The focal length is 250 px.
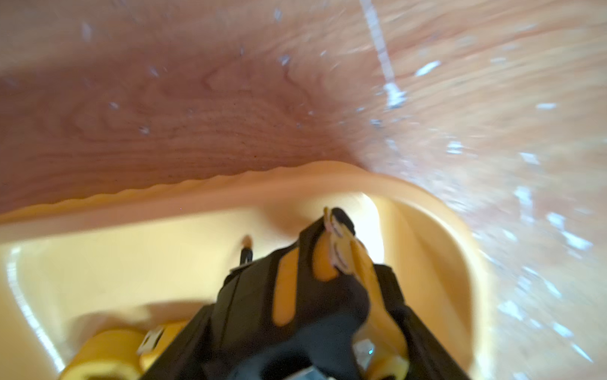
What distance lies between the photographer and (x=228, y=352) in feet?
0.254

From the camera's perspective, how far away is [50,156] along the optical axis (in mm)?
133

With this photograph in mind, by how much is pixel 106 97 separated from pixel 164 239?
0.253 feet

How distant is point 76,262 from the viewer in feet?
0.489

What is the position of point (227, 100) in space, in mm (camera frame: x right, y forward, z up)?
(-39, 128, 44)

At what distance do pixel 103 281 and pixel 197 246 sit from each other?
0.205 ft

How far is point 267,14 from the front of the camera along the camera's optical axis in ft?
0.383

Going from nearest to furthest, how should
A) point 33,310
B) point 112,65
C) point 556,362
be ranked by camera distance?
1. point 112,65
2. point 33,310
3. point 556,362

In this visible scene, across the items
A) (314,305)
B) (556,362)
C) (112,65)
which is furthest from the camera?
(556,362)

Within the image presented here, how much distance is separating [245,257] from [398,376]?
96mm

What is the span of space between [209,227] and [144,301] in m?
0.064

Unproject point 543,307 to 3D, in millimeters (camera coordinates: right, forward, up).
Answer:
(162, 175, -74)

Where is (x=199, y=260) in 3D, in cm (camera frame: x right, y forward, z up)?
(-6.3, 15.3, -3.9)

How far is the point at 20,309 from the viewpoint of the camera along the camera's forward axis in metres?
0.155

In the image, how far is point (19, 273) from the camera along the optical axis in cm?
15.0

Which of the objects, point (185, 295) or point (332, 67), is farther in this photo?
point (185, 295)

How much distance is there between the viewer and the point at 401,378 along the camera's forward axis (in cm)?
7.9

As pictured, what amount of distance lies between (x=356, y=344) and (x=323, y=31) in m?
0.123

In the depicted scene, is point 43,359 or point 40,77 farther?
point 43,359

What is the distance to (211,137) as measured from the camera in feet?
0.436

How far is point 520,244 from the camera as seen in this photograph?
160 mm

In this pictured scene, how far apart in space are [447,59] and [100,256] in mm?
218

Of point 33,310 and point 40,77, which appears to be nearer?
point 40,77
